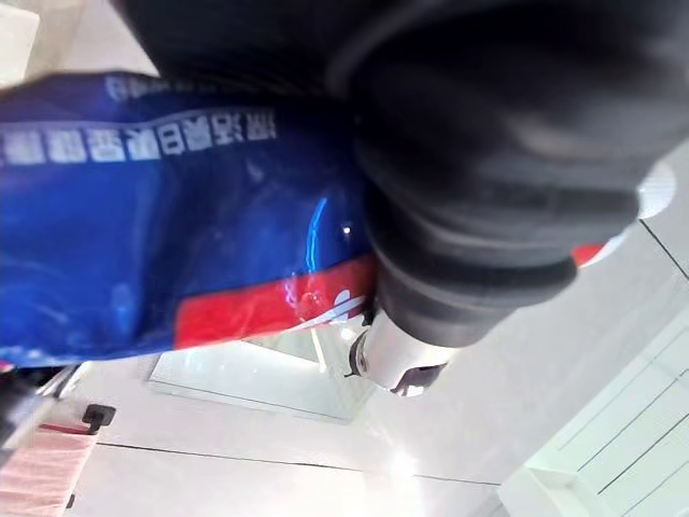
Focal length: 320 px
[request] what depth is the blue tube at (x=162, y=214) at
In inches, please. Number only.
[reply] 4.1
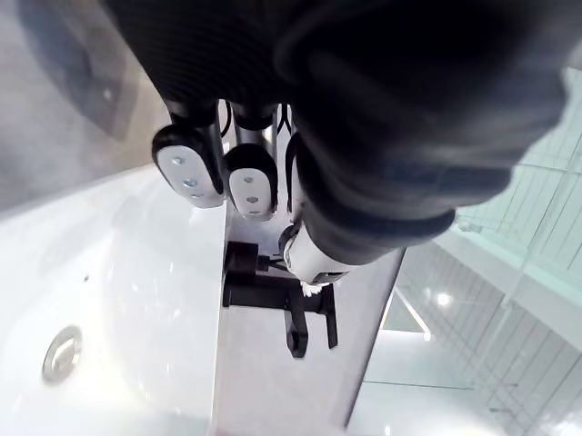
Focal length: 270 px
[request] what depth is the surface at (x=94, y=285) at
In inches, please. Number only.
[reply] 9.4
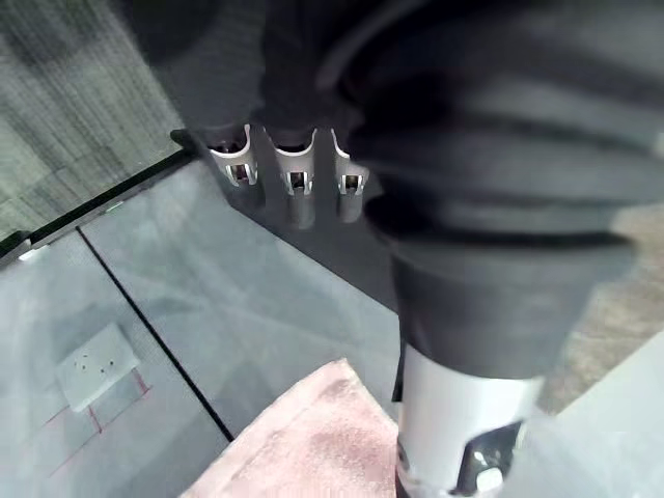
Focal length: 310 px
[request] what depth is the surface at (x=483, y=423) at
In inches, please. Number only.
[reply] 3.5
